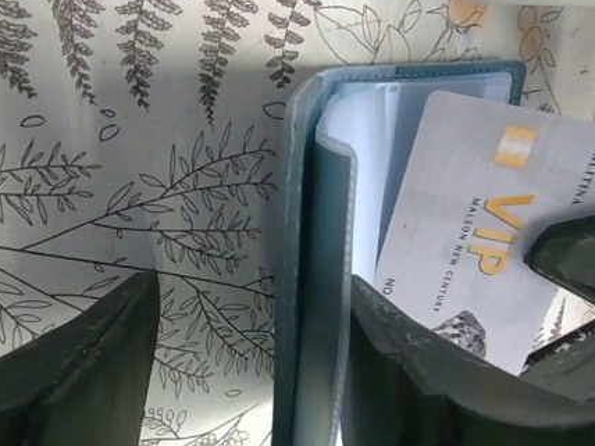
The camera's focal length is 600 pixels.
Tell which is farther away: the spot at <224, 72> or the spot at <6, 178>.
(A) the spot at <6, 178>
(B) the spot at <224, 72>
(B) the spot at <224, 72>
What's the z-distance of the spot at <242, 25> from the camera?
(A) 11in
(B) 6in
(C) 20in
(B) 6in
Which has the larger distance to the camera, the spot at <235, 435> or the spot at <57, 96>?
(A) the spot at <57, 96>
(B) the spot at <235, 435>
(B) the spot at <235, 435>
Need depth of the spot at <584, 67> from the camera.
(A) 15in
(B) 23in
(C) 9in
(C) 9in
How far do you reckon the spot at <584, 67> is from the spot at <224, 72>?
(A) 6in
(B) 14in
(A) 6in
